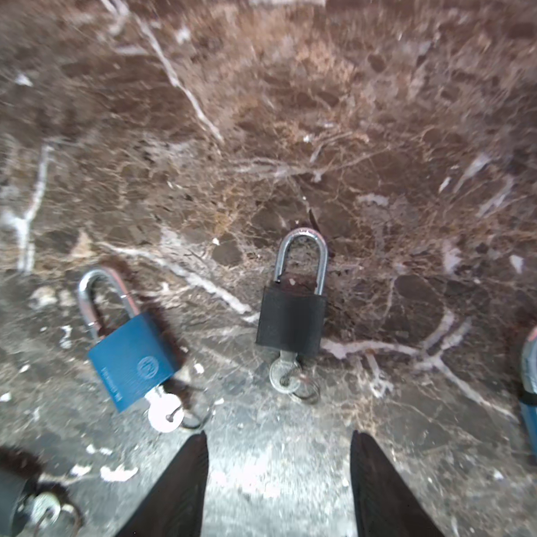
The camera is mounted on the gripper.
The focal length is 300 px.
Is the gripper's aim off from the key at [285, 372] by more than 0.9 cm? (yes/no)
Yes.

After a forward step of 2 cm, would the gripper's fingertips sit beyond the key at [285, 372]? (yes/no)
No.

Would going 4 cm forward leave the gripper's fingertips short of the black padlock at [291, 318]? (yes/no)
Yes.

